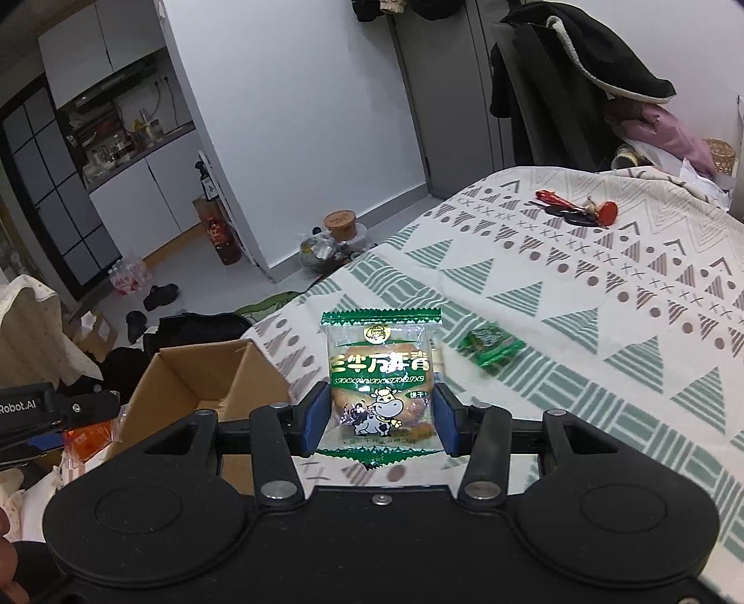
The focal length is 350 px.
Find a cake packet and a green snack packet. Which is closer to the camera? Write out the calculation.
Cake packet: pixel (383, 355), depth ≈ 14.7 cm
Green snack packet: pixel (492, 344), depth ≈ 32.9 cm
Comparison: 14.7 < 32.9
Closer to the camera: cake packet
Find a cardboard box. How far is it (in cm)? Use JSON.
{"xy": [182, 372], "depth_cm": 37.4}
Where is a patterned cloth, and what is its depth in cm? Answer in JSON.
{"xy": [628, 317], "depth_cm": 32.1}
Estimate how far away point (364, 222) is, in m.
1.62
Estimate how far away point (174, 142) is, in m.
1.89
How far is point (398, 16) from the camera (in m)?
1.16
